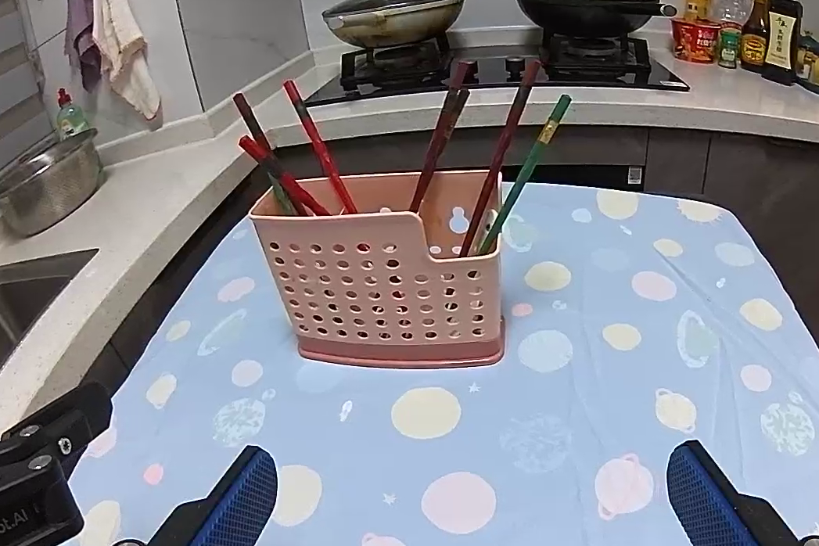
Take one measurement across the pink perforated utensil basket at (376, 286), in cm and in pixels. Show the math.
Actual size ≈ 15.7 cm
Edges: (371, 175), (381, 366)
Size in pixels = √((381 - 371)² + (366 - 175)²) = 191 px
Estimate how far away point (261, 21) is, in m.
0.920
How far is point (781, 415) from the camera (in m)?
0.327
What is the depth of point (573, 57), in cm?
91.6
